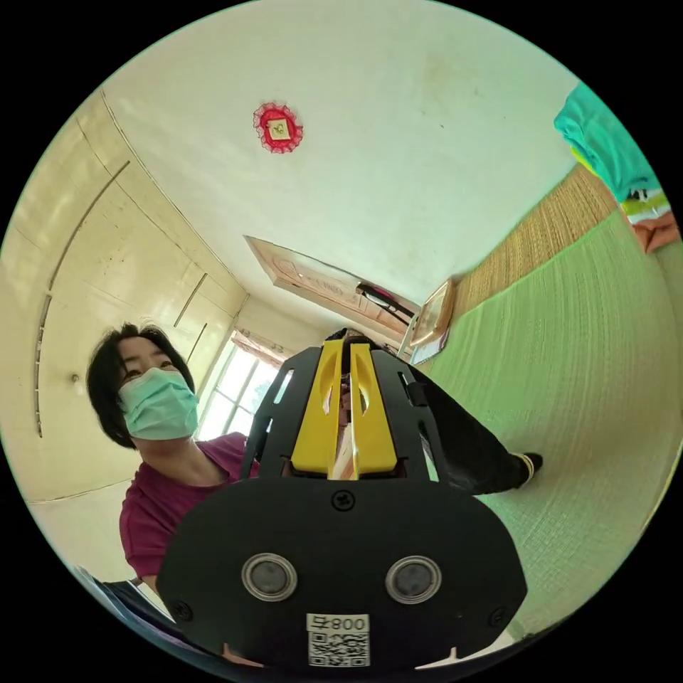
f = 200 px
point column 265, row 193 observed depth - 85 centimetres
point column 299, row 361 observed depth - 10 centimetres
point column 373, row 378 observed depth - 9 centimetres
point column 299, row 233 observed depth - 114 centimetres
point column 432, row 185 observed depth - 49 centimetres
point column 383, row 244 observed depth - 94 centimetres
